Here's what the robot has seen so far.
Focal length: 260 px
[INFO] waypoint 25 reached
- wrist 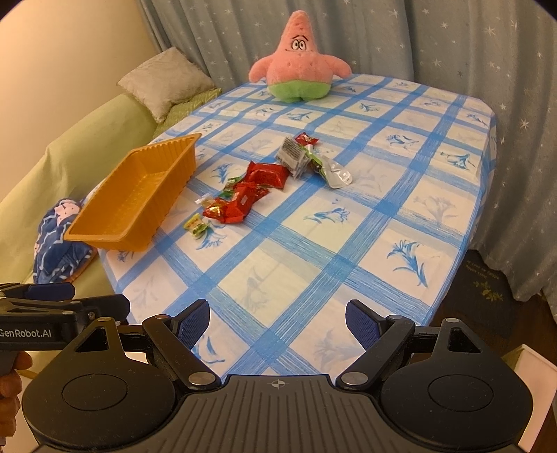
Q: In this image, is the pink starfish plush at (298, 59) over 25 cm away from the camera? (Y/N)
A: Y
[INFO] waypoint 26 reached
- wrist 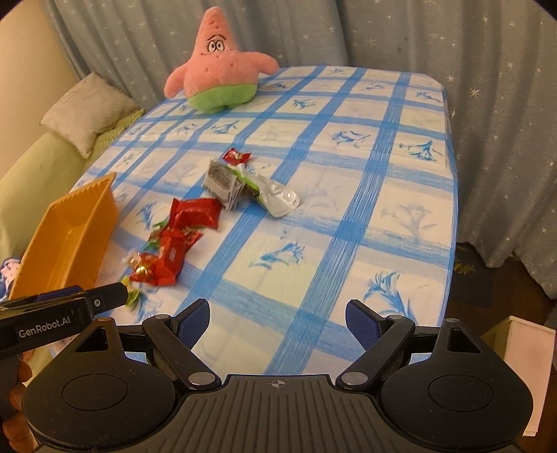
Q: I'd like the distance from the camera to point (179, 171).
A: 41.6 cm
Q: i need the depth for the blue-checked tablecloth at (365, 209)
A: 27.7 cm
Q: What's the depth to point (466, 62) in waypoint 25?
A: 45.7 cm
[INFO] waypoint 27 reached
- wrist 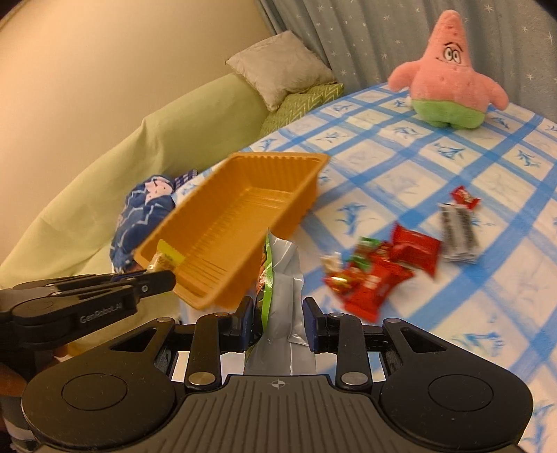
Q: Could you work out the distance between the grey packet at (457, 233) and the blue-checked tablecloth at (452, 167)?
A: 16.0 cm
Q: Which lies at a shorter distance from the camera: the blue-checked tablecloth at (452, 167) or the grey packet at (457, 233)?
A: the grey packet
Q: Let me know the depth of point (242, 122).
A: 130.7 cm
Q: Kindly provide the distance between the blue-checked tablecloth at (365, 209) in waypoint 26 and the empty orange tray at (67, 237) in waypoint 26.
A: 53.6 cm
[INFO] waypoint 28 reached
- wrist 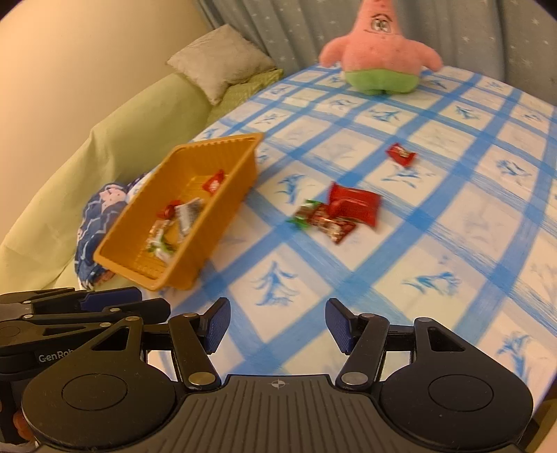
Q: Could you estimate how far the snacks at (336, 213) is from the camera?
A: 28.4 cm
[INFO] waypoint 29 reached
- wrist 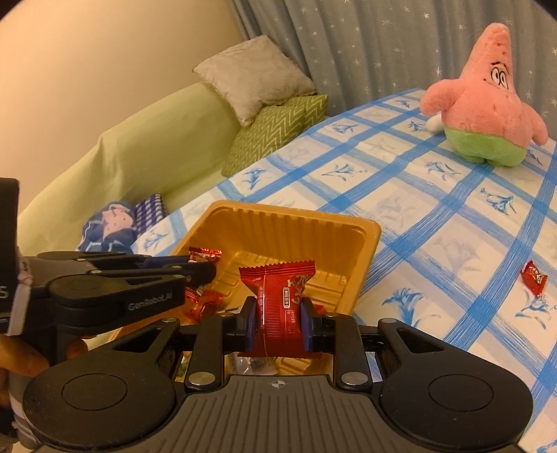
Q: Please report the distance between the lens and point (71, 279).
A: 11.5 cm
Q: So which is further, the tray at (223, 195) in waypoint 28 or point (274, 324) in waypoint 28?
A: the tray at (223, 195) in waypoint 28
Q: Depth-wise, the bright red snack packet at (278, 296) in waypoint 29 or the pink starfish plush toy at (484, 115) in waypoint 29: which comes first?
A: the bright red snack packet
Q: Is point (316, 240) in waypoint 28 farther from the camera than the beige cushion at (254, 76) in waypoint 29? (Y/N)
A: N
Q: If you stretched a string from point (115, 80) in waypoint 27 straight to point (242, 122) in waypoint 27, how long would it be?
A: 85.6 cm
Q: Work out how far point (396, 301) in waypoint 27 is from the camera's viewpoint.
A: 24.4 cm
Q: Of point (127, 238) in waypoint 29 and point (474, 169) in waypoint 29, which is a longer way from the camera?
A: point (127, 238) in waypoint 29
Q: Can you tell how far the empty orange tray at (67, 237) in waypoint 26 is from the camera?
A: 39.6 cm
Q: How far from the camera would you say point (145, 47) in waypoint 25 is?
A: 123.0 cm
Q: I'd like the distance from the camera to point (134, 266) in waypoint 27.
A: 99.0 cm
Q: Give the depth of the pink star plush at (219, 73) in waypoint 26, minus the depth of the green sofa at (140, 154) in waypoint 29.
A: -58.7 cm
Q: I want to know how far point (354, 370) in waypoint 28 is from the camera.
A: 6.1 cm
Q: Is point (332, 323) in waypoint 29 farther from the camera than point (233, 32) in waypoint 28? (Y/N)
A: N
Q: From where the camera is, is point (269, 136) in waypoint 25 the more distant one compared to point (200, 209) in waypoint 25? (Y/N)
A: Y
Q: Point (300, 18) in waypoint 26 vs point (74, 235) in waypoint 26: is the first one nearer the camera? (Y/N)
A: N
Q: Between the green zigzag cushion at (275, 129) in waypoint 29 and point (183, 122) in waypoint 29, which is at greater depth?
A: point (183, 122) in waypoint 29
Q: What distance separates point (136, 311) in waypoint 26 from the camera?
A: 26.3 cm
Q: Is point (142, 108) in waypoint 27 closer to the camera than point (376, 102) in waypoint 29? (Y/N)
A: N
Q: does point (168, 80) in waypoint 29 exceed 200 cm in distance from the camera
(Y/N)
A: N
